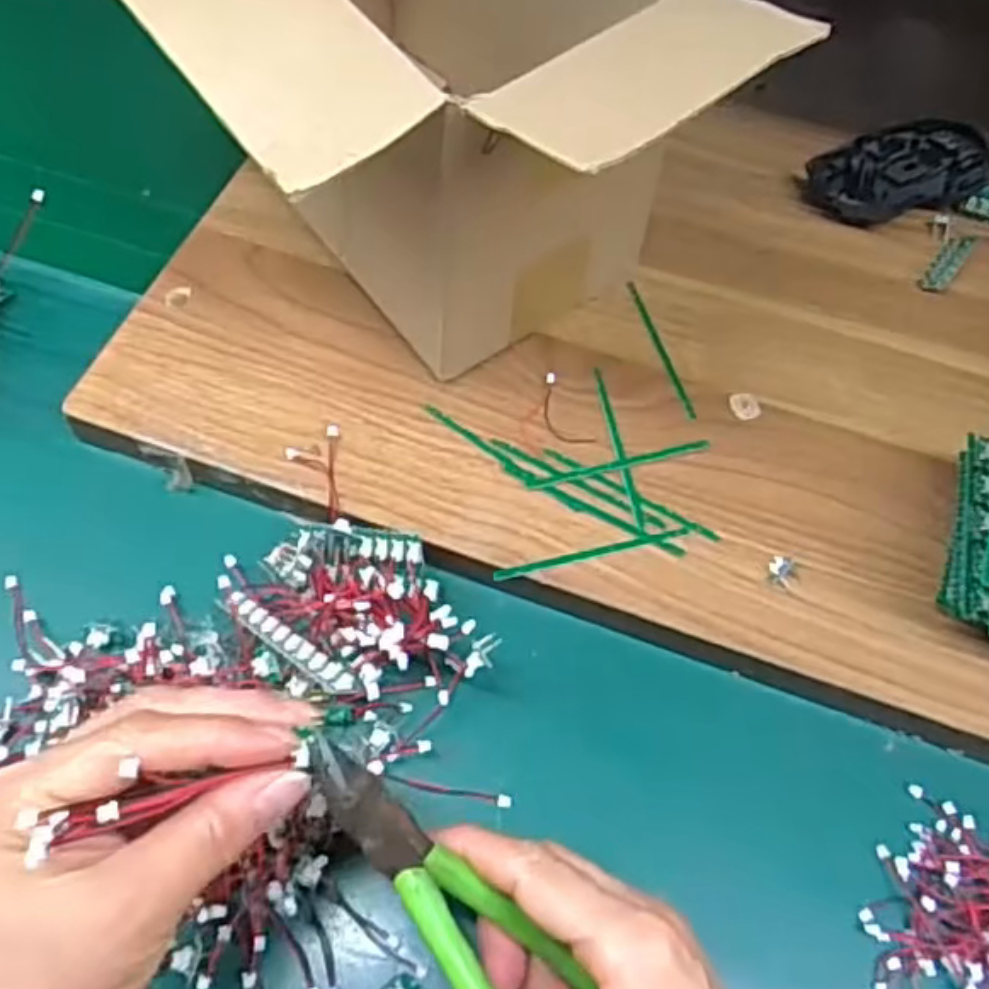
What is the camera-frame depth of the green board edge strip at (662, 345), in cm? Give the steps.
Edge pixels: (629, 283), (694, 419)
Physical size parallel to the image plane ≈ 7.5 cm
Size in pixels = √((694 - 629)² + (419 - 283)²) = 151 px
Focal length ≈ 970 px
Depth = focal length × physical size / size in pixels = 970 × 7.5 / 151 = 48.2 cm
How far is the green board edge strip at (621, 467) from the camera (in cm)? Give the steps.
Edge pixels: (536, 480), (708, 447)
Physical size parallel to the image plane ≈ 8.1 cm
Size in pixels = √((708 - 536)² + (480 - 447)²) = 175 px
Depth = focal length × physical size / size in pixels = 970 × 8.1 / 175 = 44.9 cm
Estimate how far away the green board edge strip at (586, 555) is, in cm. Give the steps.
Edge pixels: (495, 572), (681, 544)
Physical size parallel to the image plane ≈ 8.2 cm
Size in pixels = √((681 - 495)² + (572 - 544)²) = 188 px
Depth = focal length × physical size / size in pixels = 970 × 8.2 / 188 = 42.3 cm
